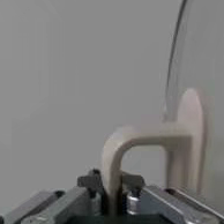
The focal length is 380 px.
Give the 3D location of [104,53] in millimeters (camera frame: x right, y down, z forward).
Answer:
(-13, -93, 605)

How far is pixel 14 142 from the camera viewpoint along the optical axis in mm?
669

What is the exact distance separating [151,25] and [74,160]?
0.881 feet

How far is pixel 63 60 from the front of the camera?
0.614 m

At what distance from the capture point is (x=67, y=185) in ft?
2.257

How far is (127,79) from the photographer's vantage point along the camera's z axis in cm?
61.6

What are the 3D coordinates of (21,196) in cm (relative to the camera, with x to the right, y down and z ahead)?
(-16.9, 15.7, 70.4)

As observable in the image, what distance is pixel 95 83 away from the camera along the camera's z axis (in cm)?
62.2

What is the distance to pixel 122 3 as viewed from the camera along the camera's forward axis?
578mm

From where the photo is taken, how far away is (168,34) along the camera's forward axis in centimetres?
58.9

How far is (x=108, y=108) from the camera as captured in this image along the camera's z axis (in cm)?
63.4

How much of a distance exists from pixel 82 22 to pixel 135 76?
12.1 cm

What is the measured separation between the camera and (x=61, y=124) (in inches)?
25.60

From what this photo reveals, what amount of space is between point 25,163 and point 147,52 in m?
0.294

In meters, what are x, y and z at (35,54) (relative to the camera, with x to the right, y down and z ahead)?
(-0.127, -0.094, 0.614)
